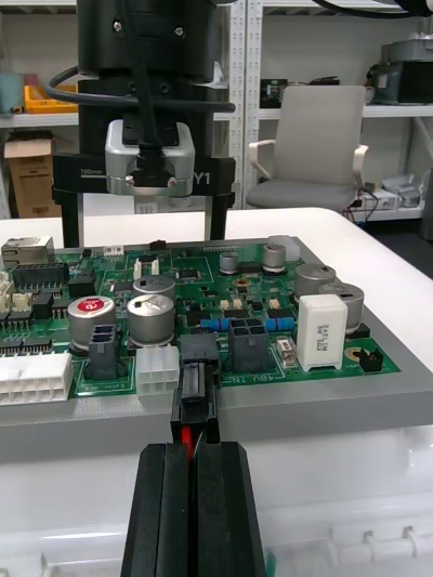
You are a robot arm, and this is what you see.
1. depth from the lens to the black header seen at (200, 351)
14.5 cm
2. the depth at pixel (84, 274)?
22.8 cm
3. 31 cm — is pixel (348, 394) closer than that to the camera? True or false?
true
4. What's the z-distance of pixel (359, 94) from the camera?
205.0 cm
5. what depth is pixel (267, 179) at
227.2 cm
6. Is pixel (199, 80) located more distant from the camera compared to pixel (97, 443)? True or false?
true
